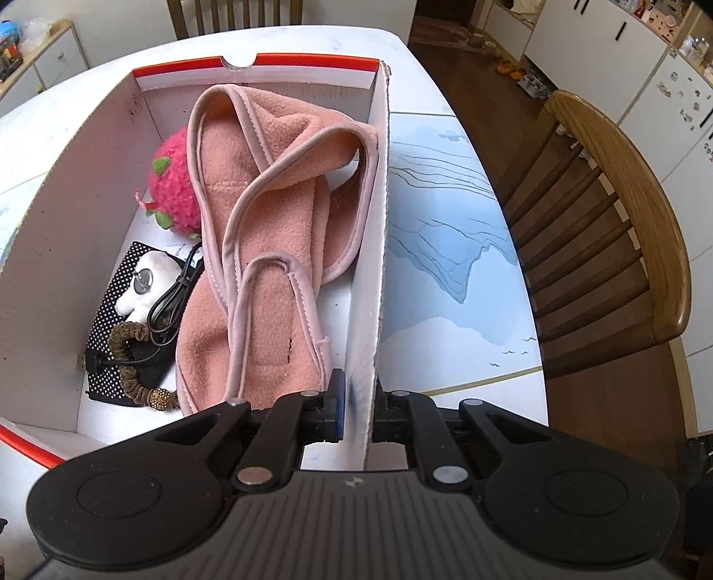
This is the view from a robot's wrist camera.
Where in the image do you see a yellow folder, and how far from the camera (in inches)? Not in this picture
Give a pixel on a pink fleece scarf, and its distance along the optical axis in inches. 276,232, 6.5 inches
Point to the box. 89,214
From the camera's point of view, is the spot at pixel 487,271 or the spot at pixel 511,428 farther away? The spot at pixel 487,271
what is distance of the spot at pixel 294,145 to the camera
Measure in inches. Approx. 6.2 inches
